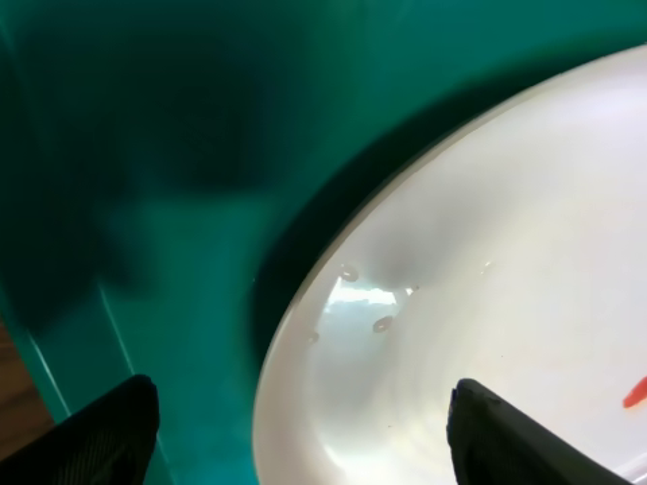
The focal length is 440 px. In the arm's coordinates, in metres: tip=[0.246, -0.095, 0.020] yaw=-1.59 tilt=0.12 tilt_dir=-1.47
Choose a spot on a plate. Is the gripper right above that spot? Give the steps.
Plate: at (518, 256)
Spot straight below the gripper: (290, 336)
Offset right in the image ≈ 0.063 m
Offset up in the image ≈ 0.019 m
Image right, in the arm's axes = (cos(yaw), sin(yaw)) = (cos(-1.59), sin(-1.59)) = (-0.019, -1.000)
Image up, in the arm's axes = (-sin(yaw), cos(yaw)) = (1.000, -0.019)
Move = offset right × image right + offset up × image up = 0.063 × (-0.019, -1.000) + 0.019 × (1.000, -0.019) = (0.018, -0.063) m
New position = tip + move = (0.246, -0.095) + (0.018, -0.063) = (0.264, -0.158) m
Length of the move = √(0.018² + (-0.063)²) = 0.066 m
Lined up (within 0.02 m)? 0.066 ≥ 0.02, so no
